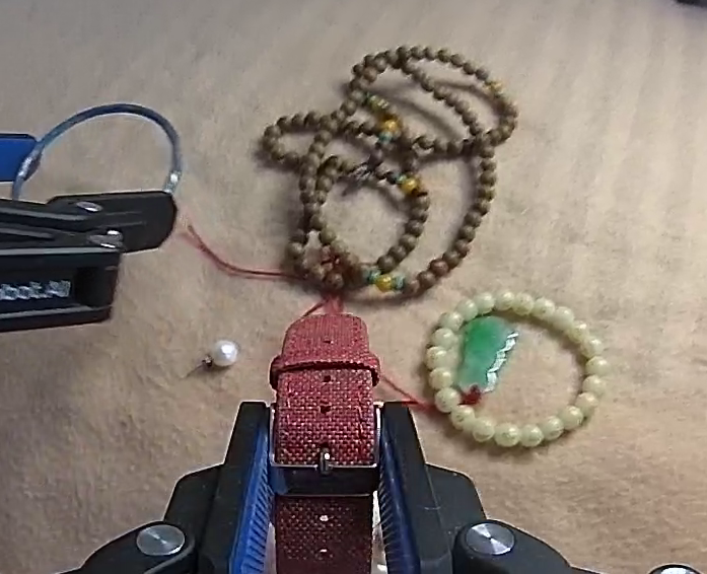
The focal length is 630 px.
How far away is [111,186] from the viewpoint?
0.258 metres

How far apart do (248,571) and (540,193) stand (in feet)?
0.659

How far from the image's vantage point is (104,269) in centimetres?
13.2

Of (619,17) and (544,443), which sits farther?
(619,17)

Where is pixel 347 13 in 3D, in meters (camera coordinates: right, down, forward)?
(-0.002, -0.145, 0.311)

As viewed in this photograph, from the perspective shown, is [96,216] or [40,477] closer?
[96,216]

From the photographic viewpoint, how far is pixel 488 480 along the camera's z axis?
18.6 centimetres

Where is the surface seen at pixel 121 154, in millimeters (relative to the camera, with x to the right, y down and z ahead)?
(-106, -60, 267)

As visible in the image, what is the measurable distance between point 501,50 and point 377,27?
6.5cm

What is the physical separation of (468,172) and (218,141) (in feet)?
0.360

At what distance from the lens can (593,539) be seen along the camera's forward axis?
0.174 m

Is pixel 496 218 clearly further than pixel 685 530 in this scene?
Yes

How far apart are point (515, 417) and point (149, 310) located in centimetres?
13.7

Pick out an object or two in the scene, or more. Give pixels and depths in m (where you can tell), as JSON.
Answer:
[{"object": "brown bead necklace", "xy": [399, 186]}, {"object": "single pearl earring", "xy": [223, 353], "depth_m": 0.210}, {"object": "green charm", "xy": [483, 352], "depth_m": 0.208}, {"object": "red woven strap", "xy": [323, 399], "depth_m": 0.113}]

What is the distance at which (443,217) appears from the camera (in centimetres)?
23.9

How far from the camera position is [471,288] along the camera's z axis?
0.731 ft

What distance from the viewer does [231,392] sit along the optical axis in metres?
0.207

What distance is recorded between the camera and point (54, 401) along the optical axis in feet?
0.680
